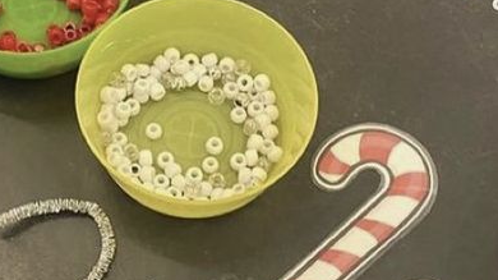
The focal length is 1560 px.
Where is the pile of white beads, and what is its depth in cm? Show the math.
Pixel: (217, 92)
Endpoints: (98, 111), (277, 137)
Size in pixels = sqrt((277 - 98)^2 + (137 - 111)^2) = 181 px
True size: about 9.3 cm
Depth = focal length * true size / size in pixels = 1560 * 9.3 / 181 = 80.2 cm
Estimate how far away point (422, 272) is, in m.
0.783
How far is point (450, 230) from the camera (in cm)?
79.3
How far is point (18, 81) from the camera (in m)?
0.827
